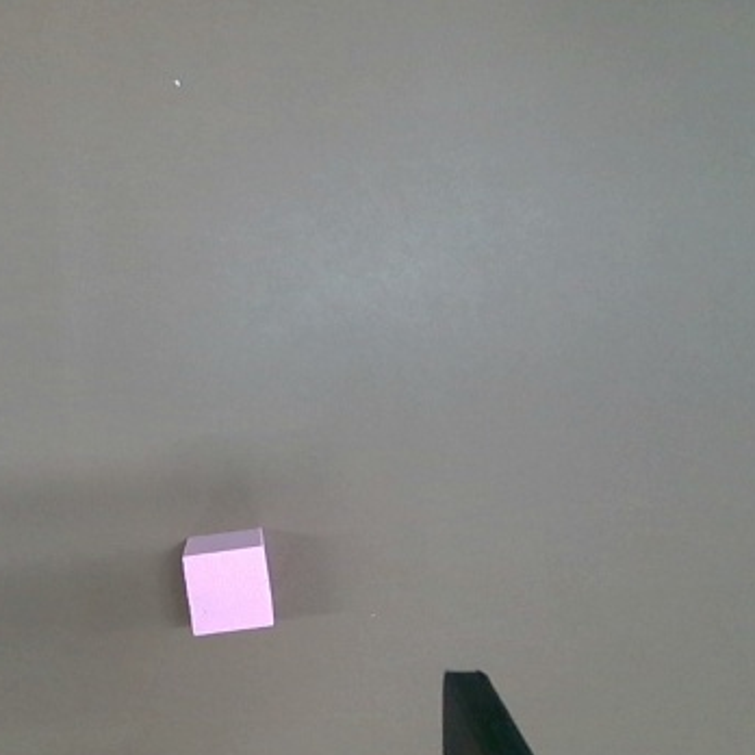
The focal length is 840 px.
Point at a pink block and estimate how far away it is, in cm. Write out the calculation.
Location: (226, 565)
Edges: (188, 587), (267, 577)
Size in the image = √((267 − 188)² + (587 − 577)²) = 80 px
Actual size ≈ 5.9 cm
Depth = focal length × actual size / size in the image = 840 × 5.9 / 80 = 62.0 cm
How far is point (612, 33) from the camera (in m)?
0.65
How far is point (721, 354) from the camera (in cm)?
65.9
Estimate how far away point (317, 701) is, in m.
0.68
